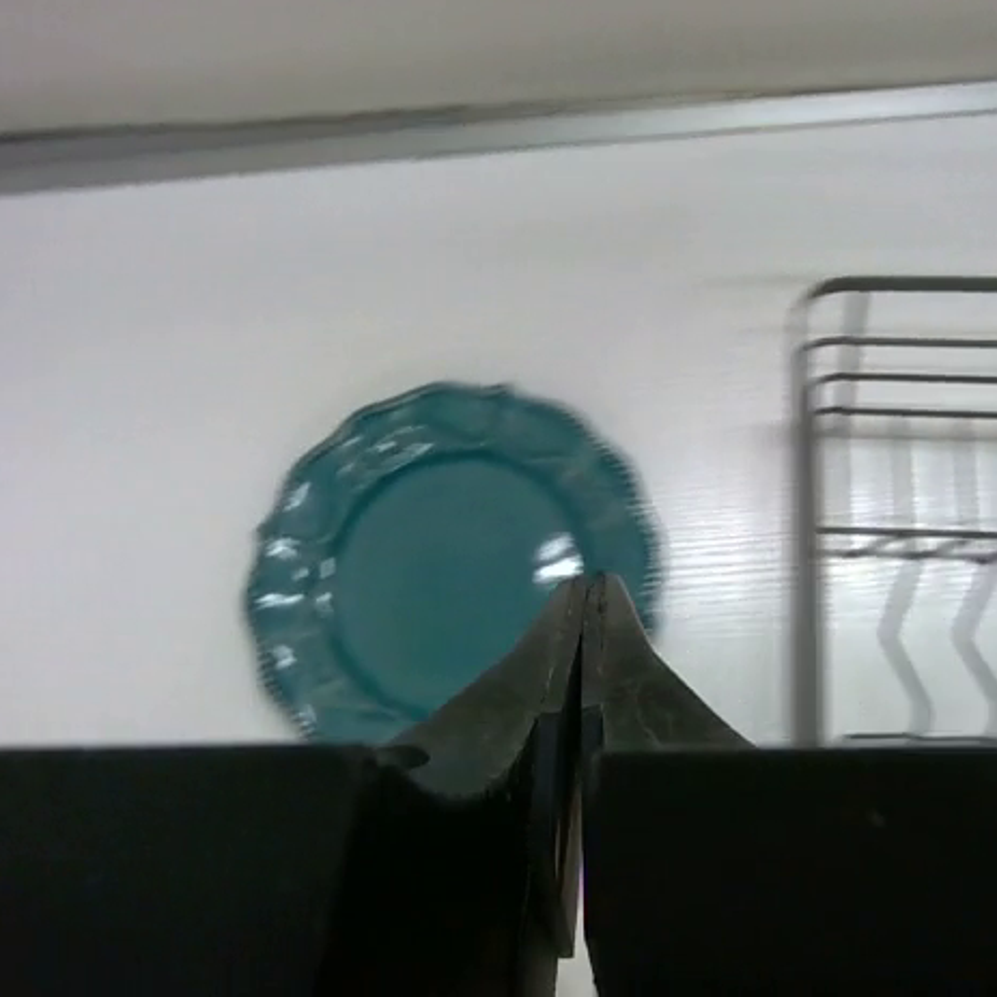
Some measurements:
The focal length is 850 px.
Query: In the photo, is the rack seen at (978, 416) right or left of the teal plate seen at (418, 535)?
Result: right
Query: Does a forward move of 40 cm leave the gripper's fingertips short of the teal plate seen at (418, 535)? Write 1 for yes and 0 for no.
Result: 0
